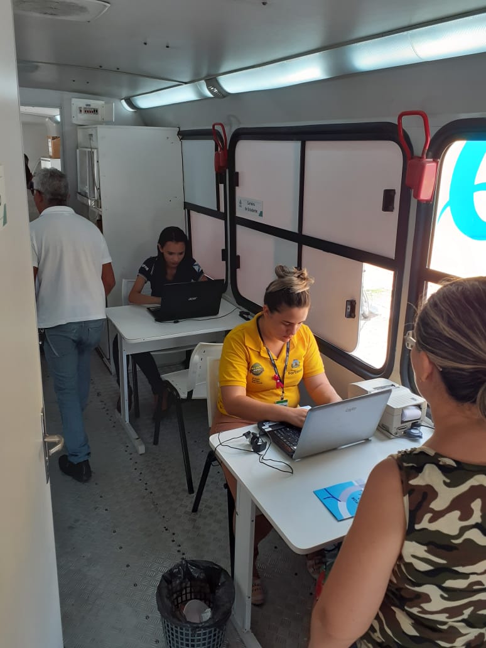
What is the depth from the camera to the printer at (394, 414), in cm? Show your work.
Edge pixels: (355, 382), (420, 425)
True size parallel to the image plane ≈ 35.4 cm
Apparent size = √((420 − 355)² + (425 − 382)²) = 78 px
Focal length ≈ 510 px
Depth = focal length × true size ÷ apparent size = 510 × 35.4 ÷ 78 = 231.5 cm
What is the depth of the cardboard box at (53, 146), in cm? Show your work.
Edge pixels: (54, 135), (54, 158)
True size parallel to the image plane ≈ 27.5 cm
Apparent size = 158 − 135 = 23 px
Depth = focal length × true size ÷ apparent size = 510 × 27.5 ÷ 23 = 609.8 cm
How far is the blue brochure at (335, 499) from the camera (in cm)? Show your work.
Edge pixels: (313, 492), (362, 492)
True size parallel to the image plane ≈ 17.9 cm
Apparent size = 362 − 313 = 49 px
Depth = focal length × true size ÷ apparent size = 510 × 17.9 ÷ 49 = 186.3 cm
